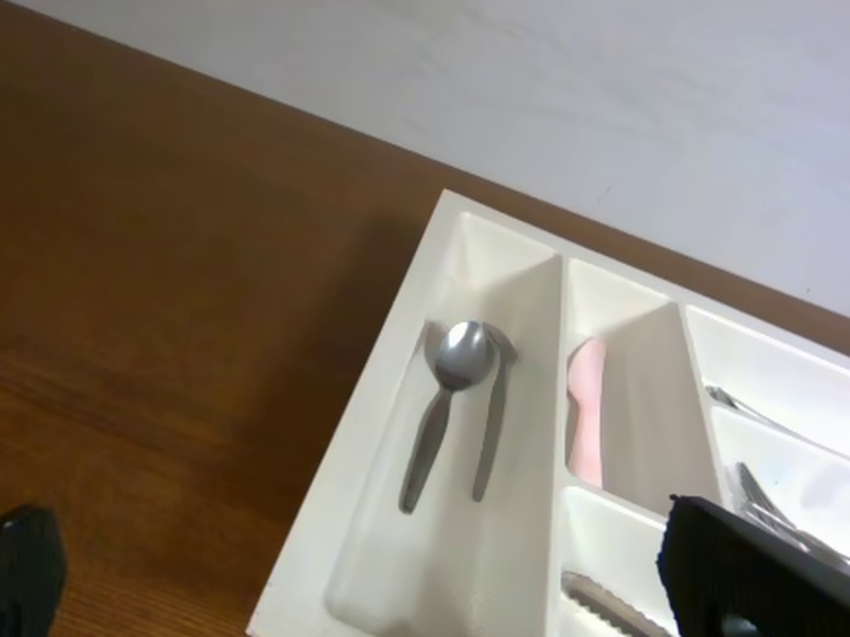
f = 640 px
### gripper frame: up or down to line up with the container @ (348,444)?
Down.

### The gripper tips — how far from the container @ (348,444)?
0.10 m.

